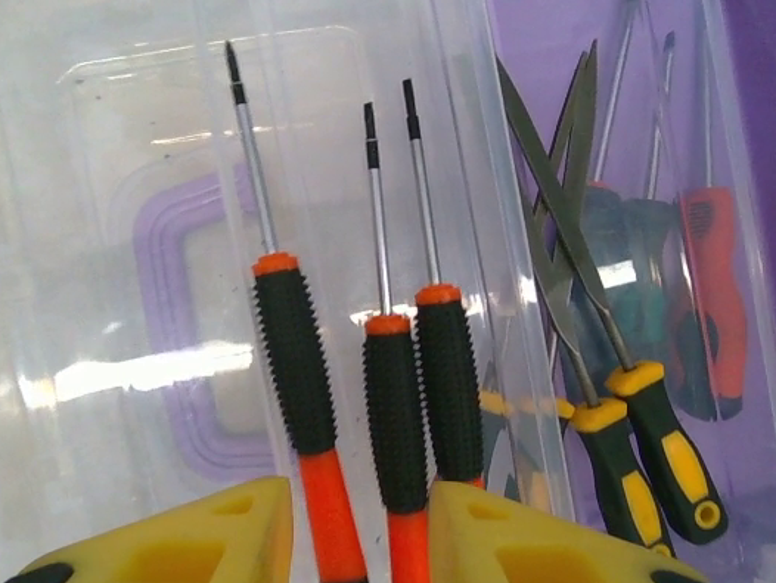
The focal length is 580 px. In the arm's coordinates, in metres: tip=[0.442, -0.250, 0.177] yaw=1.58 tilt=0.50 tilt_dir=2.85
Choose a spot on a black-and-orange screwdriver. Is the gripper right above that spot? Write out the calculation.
Black-and-orange screwdriver: pixel (283, 300)
Spot straight below the gripper: (333, 448)
Gap right in the image ≈ -0.012 m
Gap up in the image ≈ 0.034 m
Image right, in the arm's axes = (cos(yaw), sin(yaw)) = (cos(1.58), sin(1.58)) = (-0.009, 1.000)
Image up, in the arm's axes = (-sin(yaw), cos(yaw)) = (-1.000, -0.009)
Move = gap right × image right + gap up × image up = -0.012 × (-0.009, 1.000) + 0.034 × (-1.000, -0.009) = (-0.034, -0.012) m
New position = tip + move = (0.442, -0.250) + (-0.034, -0.012) = (0.408, -0.262) m
Length of the move = √((-0.034)² + (-0.012)²) = 0.036 m
Lined up (within 0.02 m)? 0.036 ≥ 0.02, so no
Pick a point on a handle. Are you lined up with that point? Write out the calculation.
Handle: pixel (677, 470)
Spot straight below the gripper: (333, 448)
Gap right in the image ≈ 0.111 m
Gap up in the image ≈ -0.018 m
Image right, in the arm's axes = (cos(yaw), sin(yaw)) = (cos(1.58), sin(1.58)) = (-0.009, 1.000)
Image up, in the arm's axes = (-sin(yaw), cos(yaw)) = (-1.000, -0.009)
Move = gap right × image right + gap up × image up = 0.111 × (-0.009, 1.000) + (-0.018) × (-1.000, -0.009) = (0.017, 0.111) m
New position = tip + move = (0.442, -0.250) + (0.017, 0.111) = (0.459, -0.139) m
Length of the move = √(0.017² + 0.111²) = 0.112 m
Lined up (within 0.02 m)? 0.112 ≥ 0.02, so no
